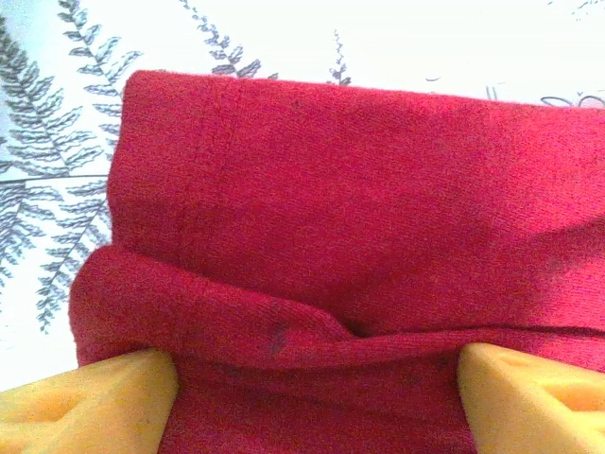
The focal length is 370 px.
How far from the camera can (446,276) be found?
93 mm

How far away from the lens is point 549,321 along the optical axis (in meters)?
0.093

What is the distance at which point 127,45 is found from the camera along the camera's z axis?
9.9 centimetres

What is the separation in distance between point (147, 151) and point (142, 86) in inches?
0.72

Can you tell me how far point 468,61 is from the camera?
10.7 centimetres

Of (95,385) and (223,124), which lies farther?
(223,124)

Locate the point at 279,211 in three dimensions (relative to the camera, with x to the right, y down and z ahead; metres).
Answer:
(-0.007, -0.004, 0.094)

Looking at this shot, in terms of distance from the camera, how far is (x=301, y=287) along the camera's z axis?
9.3 cm

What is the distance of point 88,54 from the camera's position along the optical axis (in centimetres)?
9.8

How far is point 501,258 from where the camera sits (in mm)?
93

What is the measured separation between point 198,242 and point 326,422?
2.24 inches

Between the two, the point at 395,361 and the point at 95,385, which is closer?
the point at 95,385

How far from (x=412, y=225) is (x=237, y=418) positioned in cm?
6.7

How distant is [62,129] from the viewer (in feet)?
0.319

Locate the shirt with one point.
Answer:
(312, 236)

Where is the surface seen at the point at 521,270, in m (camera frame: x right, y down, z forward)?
(0.055, 0.011, 0.093)

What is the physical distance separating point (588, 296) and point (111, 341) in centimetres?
12.2
